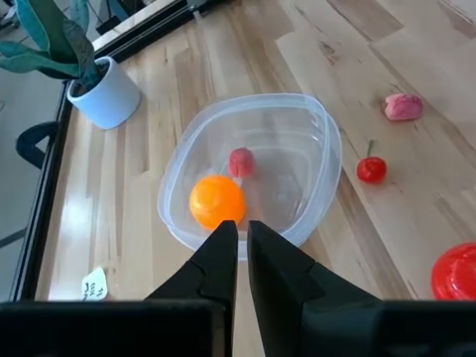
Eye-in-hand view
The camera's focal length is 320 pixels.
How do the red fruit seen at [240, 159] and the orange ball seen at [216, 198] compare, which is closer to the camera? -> The orange ball.
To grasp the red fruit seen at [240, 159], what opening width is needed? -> About 2.7 centimeters.
